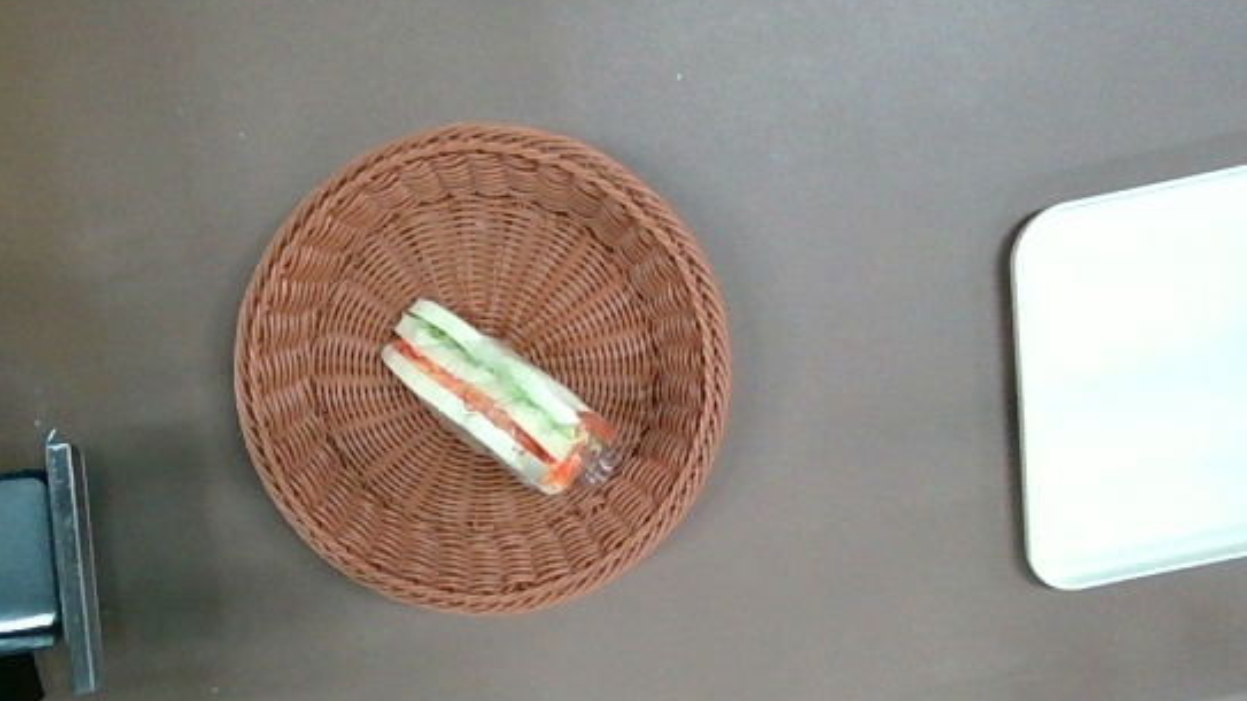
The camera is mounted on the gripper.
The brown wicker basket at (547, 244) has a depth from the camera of 54.7 cm.
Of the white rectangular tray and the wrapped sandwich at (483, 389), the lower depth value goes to the wrapped sandwich.
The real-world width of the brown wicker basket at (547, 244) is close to 29.1 cm.
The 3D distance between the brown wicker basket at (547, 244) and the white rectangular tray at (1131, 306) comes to 38.3 cm.
